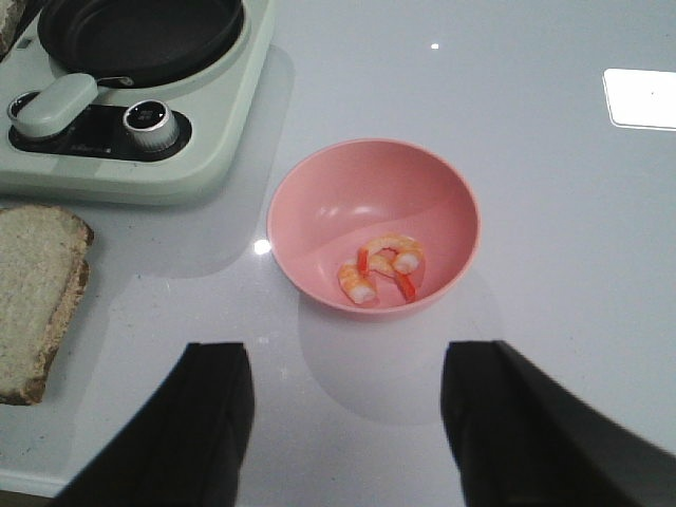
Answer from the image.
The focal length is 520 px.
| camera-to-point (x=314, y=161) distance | 14 inches |
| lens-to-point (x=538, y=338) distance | 13 inches |
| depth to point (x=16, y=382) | 12 inches |
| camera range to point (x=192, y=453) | 3 inches |
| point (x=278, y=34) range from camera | 21 inches |
